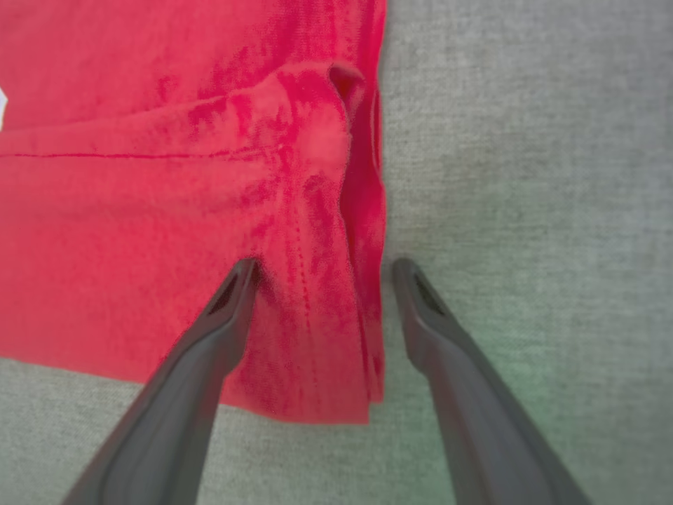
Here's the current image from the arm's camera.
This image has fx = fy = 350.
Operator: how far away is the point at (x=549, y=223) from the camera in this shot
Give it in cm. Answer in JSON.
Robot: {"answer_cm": 9.2}
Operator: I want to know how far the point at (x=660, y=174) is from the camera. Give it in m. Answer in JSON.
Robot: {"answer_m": 0.088}
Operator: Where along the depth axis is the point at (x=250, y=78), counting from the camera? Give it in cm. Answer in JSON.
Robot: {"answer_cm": 10.1}
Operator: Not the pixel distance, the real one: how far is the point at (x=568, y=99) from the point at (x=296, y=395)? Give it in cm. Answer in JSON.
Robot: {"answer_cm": 11.3}
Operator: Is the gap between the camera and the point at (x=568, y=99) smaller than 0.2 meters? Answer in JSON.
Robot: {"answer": true}
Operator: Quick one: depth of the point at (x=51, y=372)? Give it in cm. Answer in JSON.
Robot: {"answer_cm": 11.9}
